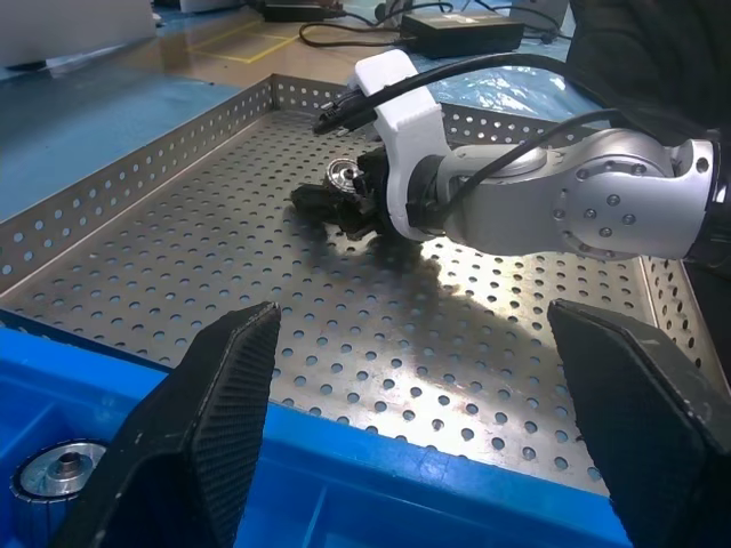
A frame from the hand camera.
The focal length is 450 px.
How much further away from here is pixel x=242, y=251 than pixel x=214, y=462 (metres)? Around 0.252 metres deeper.
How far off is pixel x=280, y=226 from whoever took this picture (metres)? Roughly 0.346 metres.
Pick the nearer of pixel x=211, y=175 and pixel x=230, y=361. Pretty sure it's pixel x=230, y=361.
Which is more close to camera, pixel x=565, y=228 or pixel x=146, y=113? Pixel x=565, y=228 is in front.
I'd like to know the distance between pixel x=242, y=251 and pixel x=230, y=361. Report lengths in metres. Roughly 0.252 metres.
